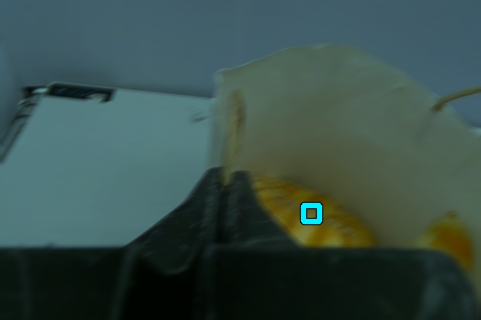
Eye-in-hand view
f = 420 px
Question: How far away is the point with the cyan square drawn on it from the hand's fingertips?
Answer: 22.2 centimetres

